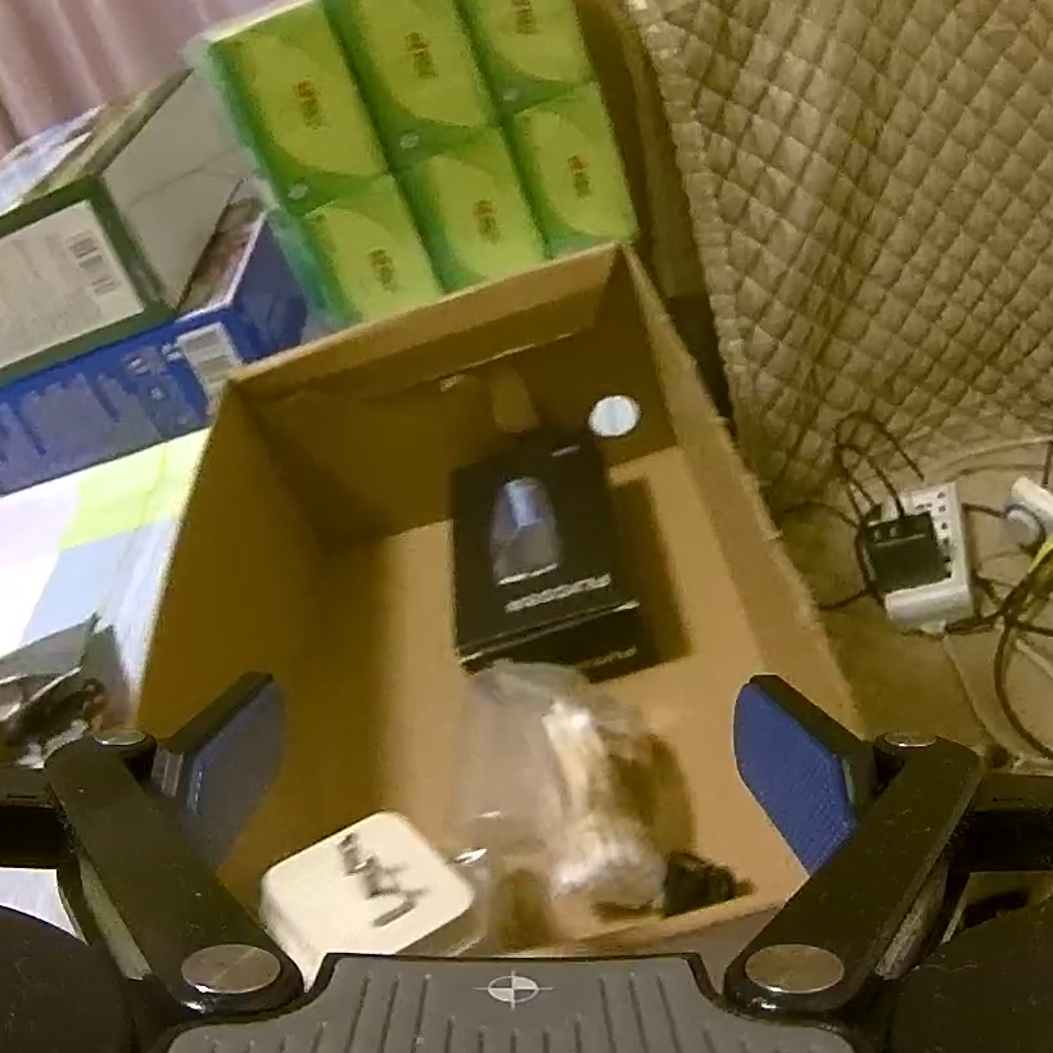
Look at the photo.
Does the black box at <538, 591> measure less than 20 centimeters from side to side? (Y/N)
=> Y
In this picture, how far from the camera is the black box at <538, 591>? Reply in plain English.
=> The estimated depth of the black box at <538, 591> from the camera is 41 centimeters.
